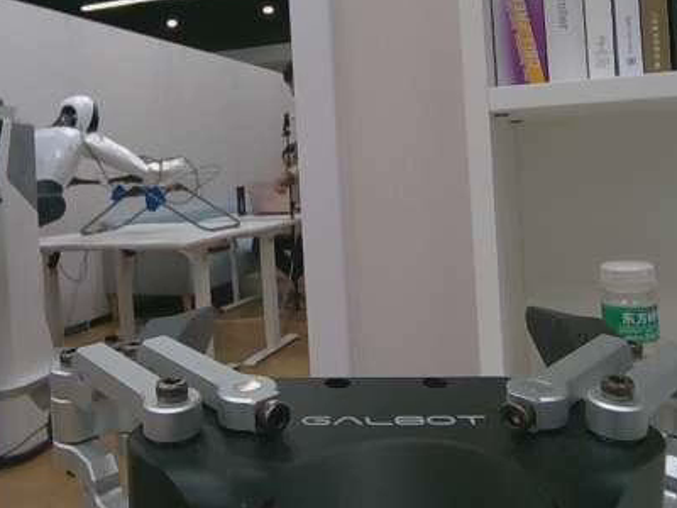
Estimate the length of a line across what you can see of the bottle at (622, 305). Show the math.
True size ≈ 3.9 cm
Edges: (601, 307), (656, 304)
Size in pixels = √((656 − 601)² + (307 − 304)²) = 55 px
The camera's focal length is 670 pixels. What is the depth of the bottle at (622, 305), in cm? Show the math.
Distance = focal length × true size ÷ size in pixels = 670 × 3.9 ÷ 55 = 47.5 cm
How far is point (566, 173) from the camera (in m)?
0.712
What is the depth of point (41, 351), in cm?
254.8
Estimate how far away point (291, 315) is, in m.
4.416
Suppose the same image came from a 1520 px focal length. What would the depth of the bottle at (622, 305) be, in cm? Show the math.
Distance = focal length × true size ÷ size in pixels = 1520 × 3.9 ÷ 55 = 107.8 cm
